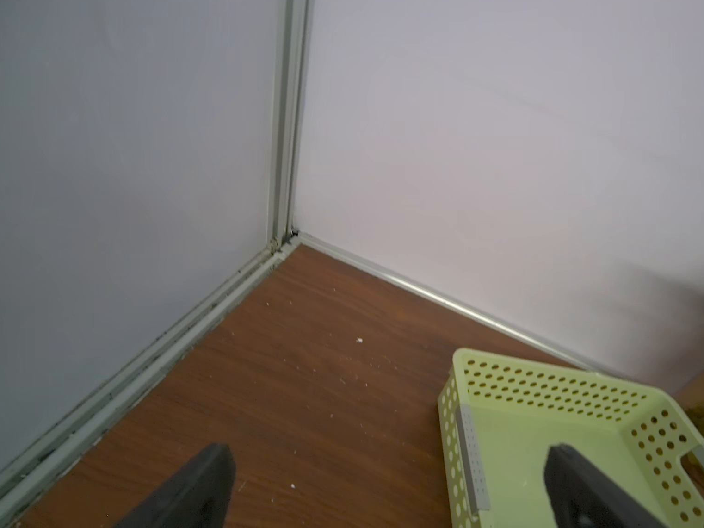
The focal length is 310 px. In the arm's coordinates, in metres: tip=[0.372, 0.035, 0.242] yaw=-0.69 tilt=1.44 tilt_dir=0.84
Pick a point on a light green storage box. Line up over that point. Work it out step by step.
Light green storage box: pixel (546, 385)
Spot straight below the gripper: below the picture
Error right in the picture ~ 0.260 m
Error up in the picture ~ 0.195 m
Picture right, in the arm's axes = (cos(yaw), sin(yaw)) = (cos(-0.69), sin(-0.69)) = (0.771, -0.637)
Picture up, in the arm's axes = (-sin(yaw), cos(yaw)) = (0.637, 0.771)
Move = error right * picture right + error up * picture up = 0.260 * (0.771, -0.637) + 0.195 * (0.637, 0.771) = (0.325, -0.015) m
New position = tip + move = (0.372, 0.035) + (0.325, -0.015) = (0.697, 0.020) m
Length of the move = sqrt(0.325**2 + (-0.015)**2) = 0.325 m
Lined up to begin with (within 0.02 m)? 0.325 >= 0.02, so no
